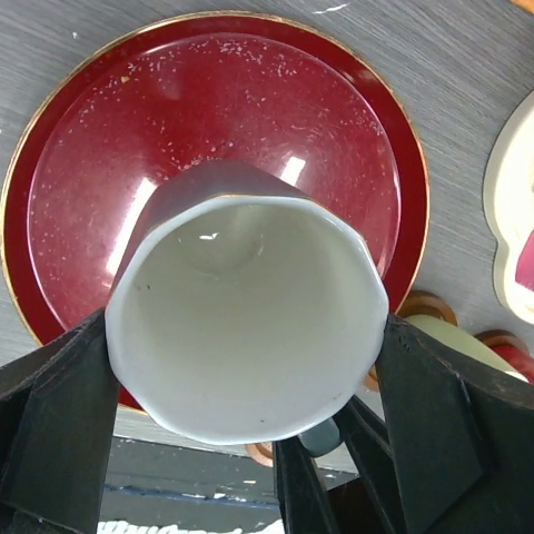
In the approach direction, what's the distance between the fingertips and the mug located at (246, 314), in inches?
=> 1.1
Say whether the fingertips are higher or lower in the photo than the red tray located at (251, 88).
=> Lower.
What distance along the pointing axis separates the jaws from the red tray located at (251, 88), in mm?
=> 192
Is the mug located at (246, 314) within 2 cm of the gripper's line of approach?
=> No.
